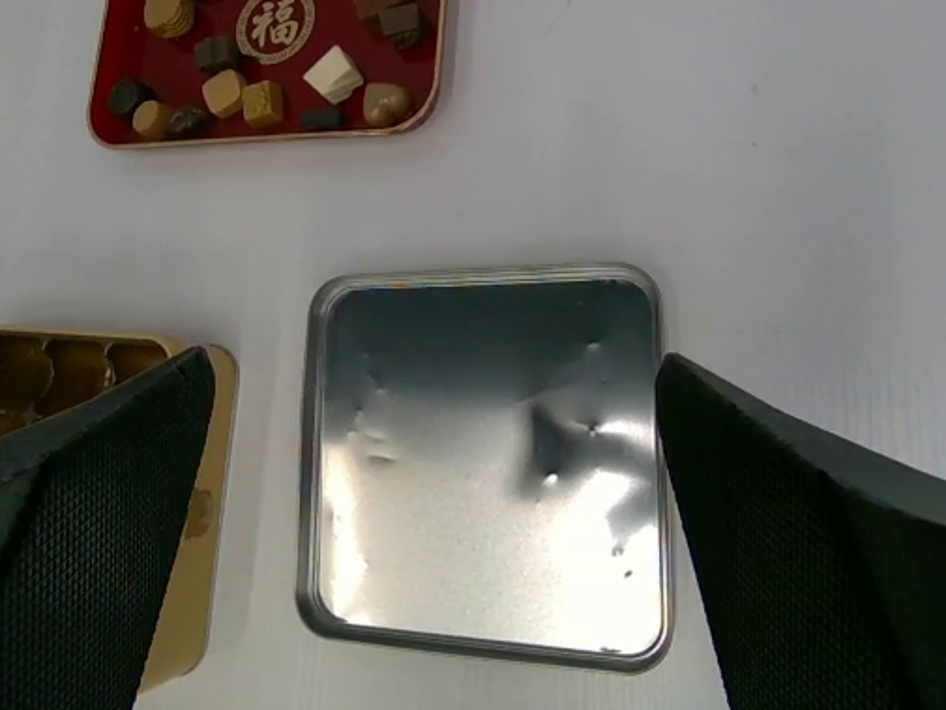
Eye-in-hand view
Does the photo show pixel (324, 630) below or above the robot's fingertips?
below
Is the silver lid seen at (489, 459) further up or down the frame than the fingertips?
down
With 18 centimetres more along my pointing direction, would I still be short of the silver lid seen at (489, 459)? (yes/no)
no
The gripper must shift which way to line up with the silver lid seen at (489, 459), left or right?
right
